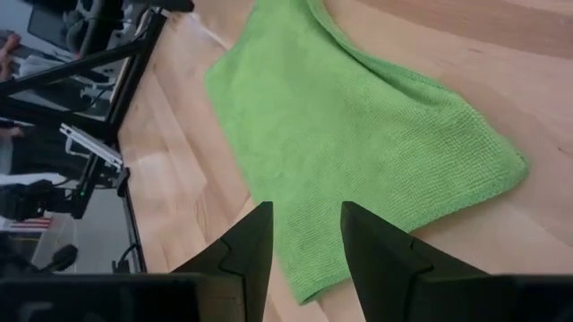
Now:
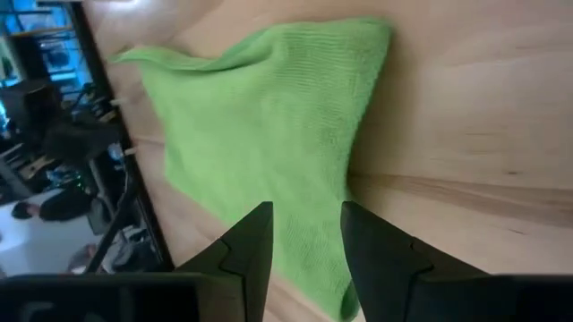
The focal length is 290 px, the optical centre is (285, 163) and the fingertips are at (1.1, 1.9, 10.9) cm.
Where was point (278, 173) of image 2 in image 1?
[336, 171]
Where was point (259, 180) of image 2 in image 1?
[308, 157]
